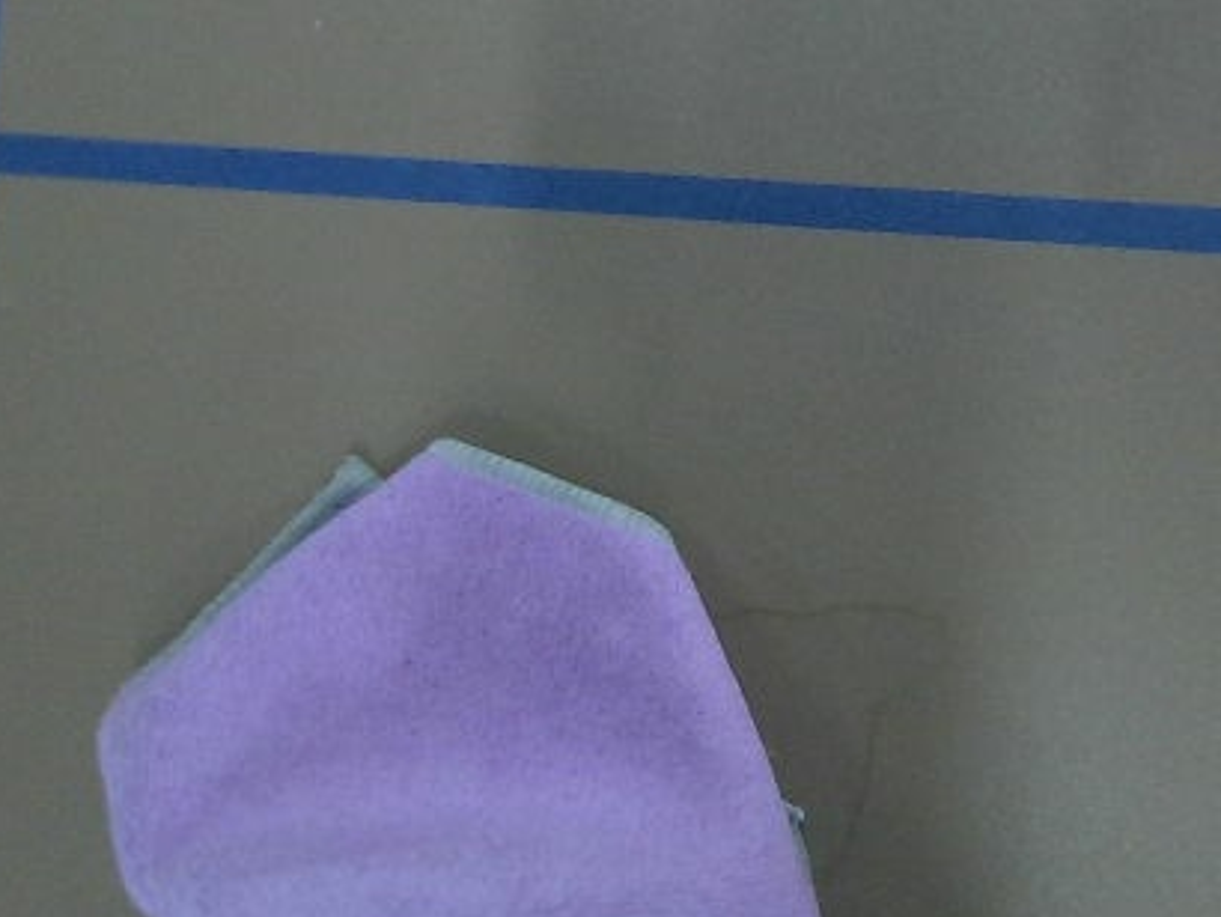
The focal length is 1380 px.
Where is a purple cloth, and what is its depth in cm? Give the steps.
Location: (442, 799)
Opposite edges: (143, 910), (749, 723)
Apparent size = √((749 - 143)² + (910 - 723)²) = 634 px
Actual size ≈ 12.6 cm
Depth = focal length · actual size / apparent size = 1380 · 12.6 / 634 = 27.4 cm
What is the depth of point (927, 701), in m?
0.31
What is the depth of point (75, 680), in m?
0.34
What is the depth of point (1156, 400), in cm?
30.5
